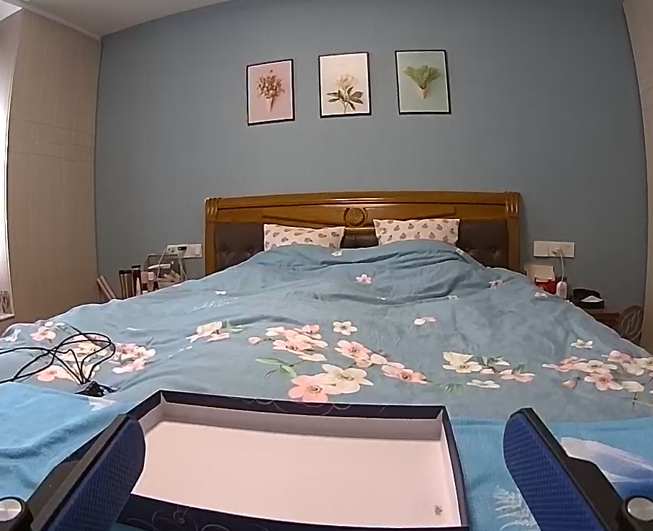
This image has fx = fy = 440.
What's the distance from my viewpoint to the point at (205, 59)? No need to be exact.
2.6 meters
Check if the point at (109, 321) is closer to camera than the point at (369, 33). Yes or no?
yes
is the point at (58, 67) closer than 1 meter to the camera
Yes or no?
no
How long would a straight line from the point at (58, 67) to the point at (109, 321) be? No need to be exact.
2.2 meters
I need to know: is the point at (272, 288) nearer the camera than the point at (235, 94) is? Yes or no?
yes
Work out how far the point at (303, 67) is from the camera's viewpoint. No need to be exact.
2.5 meters
